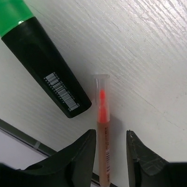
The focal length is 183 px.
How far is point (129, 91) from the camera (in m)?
0.152
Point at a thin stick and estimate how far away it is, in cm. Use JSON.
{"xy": [104, 139], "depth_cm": 16.3}
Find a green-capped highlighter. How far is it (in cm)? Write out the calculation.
Position in the image: (41, 60)
Edges: (20, 61), (50, 39)
Span in the image = sqrt((50 - 20)**2 + (61 - 39)**2) = 37 px
Actual span ~ 2.6 cm
Distance = focal length * actual span / span in the image = 183 * 2.6 / 37 = 12.9 cm
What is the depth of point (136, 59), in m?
0.141
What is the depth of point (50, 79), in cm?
13.1
